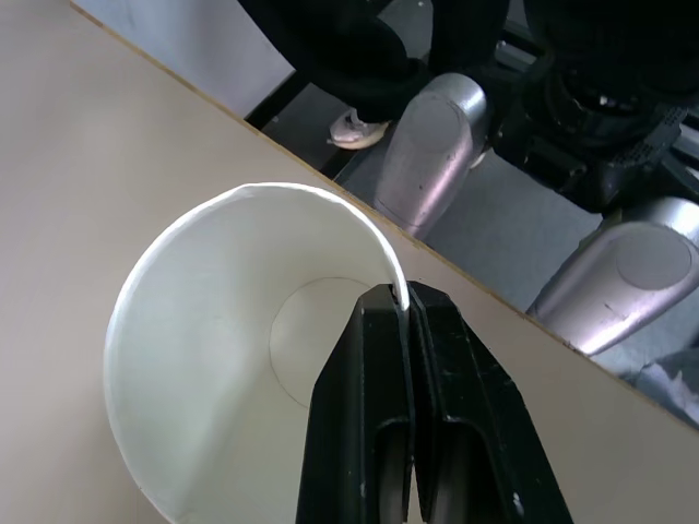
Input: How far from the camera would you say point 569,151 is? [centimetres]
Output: 33.3
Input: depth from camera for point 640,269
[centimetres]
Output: 34.8
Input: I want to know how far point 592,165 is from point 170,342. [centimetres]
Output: 33.5
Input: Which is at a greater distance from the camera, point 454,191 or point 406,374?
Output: point 454,191
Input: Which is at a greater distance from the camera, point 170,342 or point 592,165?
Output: point 592,165
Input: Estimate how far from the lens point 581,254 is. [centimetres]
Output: 37.4
